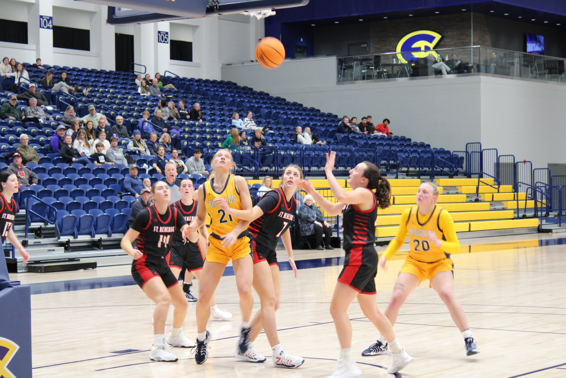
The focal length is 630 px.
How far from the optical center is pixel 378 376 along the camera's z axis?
4.53 metres

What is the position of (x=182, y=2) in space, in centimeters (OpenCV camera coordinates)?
(-125, -230, 782)

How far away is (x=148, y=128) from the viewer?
16969 mm

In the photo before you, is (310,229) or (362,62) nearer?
(310,229)

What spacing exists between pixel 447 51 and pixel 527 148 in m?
4.94

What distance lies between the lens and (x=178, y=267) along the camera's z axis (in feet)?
23.8

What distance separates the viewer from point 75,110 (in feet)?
58.1

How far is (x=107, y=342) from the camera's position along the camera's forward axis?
5.75 m

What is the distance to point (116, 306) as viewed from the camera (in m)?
7.70

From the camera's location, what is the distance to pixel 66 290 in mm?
8938

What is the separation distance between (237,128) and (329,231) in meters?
6.20

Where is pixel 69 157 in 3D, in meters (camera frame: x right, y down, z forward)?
(-4.61, -0.69, 13.66)

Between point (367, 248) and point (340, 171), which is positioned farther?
point (340, 171)

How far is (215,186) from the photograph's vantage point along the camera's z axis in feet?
16.7

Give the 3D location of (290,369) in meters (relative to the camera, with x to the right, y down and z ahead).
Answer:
(0.06, 1.34, 4.70)

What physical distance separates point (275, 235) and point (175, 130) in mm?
13551

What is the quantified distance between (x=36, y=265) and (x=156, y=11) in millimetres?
5553

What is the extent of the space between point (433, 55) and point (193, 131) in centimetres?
978

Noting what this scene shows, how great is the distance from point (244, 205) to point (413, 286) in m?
1.52

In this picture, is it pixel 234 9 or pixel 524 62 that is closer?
pixel 234 9

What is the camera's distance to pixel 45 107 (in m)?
16.7

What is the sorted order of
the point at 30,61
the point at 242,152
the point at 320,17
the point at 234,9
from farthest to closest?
the point at 320,17 → the point at 30,61 → the point at 242,152 → the point at 234,9

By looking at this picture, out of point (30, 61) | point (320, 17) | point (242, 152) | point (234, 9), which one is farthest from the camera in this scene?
point (320, 17)
